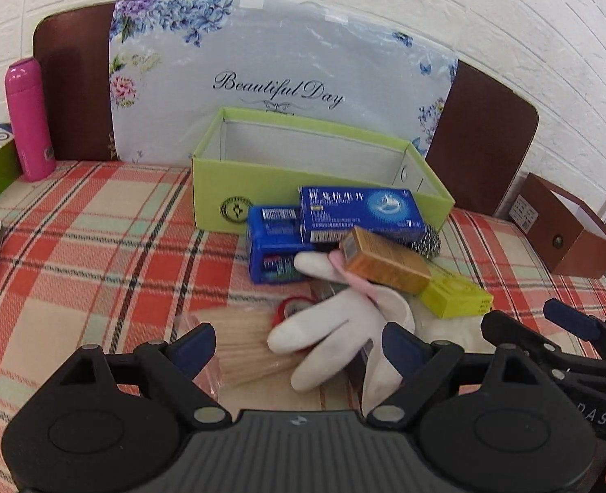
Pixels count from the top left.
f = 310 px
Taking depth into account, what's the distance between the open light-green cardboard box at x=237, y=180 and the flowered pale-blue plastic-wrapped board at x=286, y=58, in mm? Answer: Approx. 193 mm
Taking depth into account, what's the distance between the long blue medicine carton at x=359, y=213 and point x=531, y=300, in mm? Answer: Approx. 331 mm
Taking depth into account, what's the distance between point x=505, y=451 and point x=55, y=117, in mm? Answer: Approx. 585 mm
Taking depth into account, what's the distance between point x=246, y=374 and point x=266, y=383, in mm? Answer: Approx. 17 mm
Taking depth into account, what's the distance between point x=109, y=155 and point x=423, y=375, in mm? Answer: Approx. 505 mm
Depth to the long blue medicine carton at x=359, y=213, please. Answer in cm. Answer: Approx. 26.0 cm
